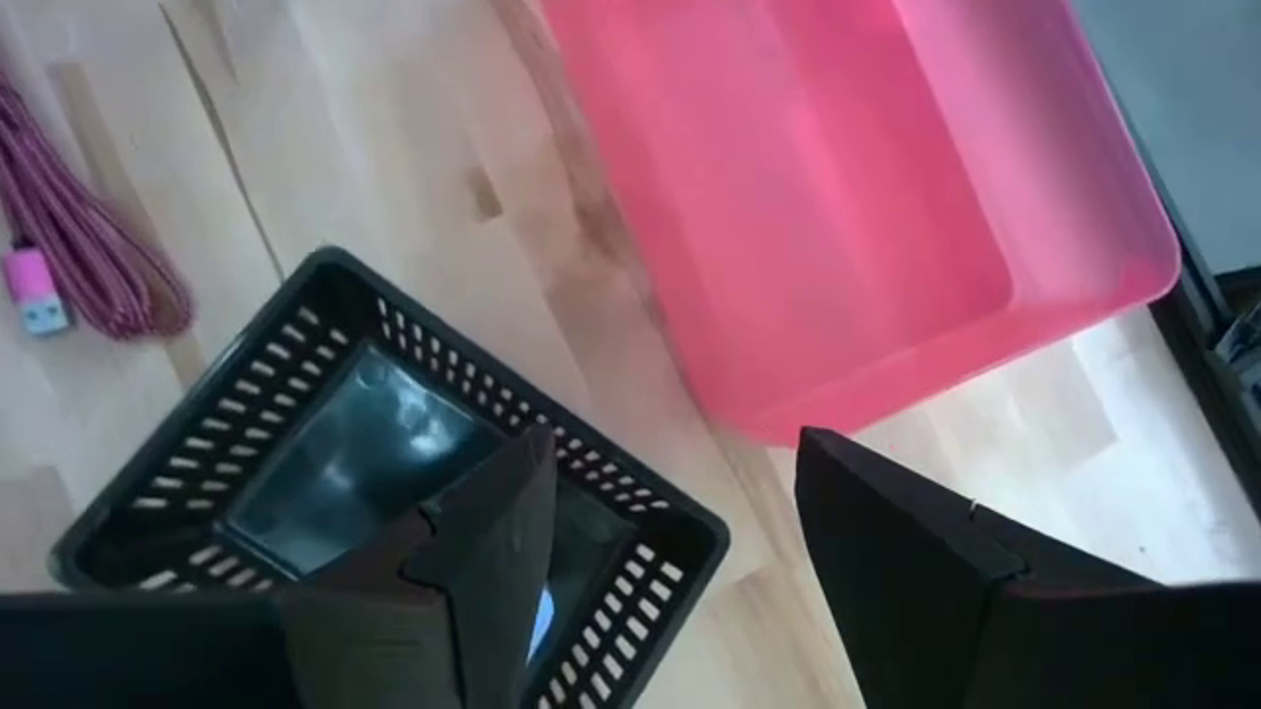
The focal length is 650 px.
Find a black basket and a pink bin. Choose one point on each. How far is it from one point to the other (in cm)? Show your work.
Black basket: pixel (168, 534), depth ≈ 19.4 cm
Pink bin: pixel (881, 188), depth ≈ 29.5 cm
Offset in the image plane ≈ 28.9 cm
Depth offset = 29.5 - 19.4 = 10.1 cm
Straight-line distance = √(offset in the image plane² + depth offset²) = √(28.9² + 10.1²) = 30.6 cm
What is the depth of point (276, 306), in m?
0.18
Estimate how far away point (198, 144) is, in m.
0.24
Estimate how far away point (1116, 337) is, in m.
0.31
